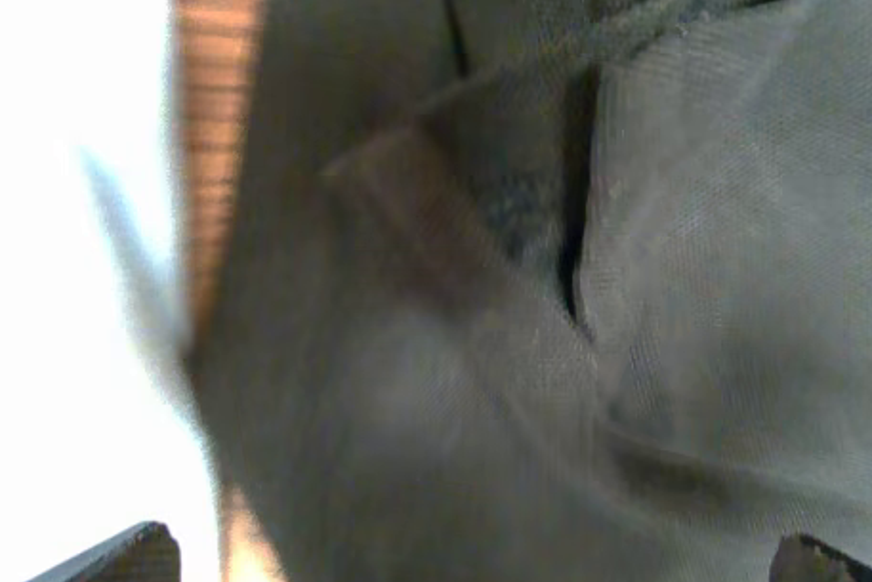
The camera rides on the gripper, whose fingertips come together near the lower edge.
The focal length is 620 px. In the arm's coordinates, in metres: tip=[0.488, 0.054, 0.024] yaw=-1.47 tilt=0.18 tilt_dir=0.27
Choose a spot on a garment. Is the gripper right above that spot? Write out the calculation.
Garment: pixel (535, 437)
Where the gripper would land: (478, 469)
Error right in the image ≈ 0.011 m
Error up in the image ≈ 0.008 m
Image right, in the arm's axes = (cos(yaw), sin(yaw)) = (cos(-1.47), sin(-1.47)) = (0.101, -0.995)
Image up, in the arm's axes = (-sin(yaw), cos(yaw)) = (0.995, 0.101)
Move = error right · image right + error up · image up = 0.011 · (0.101, -0.995) + 0.008 · (0.995, 0.101) = (0.009, -0.010) m
Target = tip + move = (0.488, 0.054) + (0.009, -0.010) = (0.497, 0.044) m
Length of the move = √(0.009² + (-0.010)²) = 0.013 m
Lined up (within 0.02 m)? 0.013 < 0.02, so yes
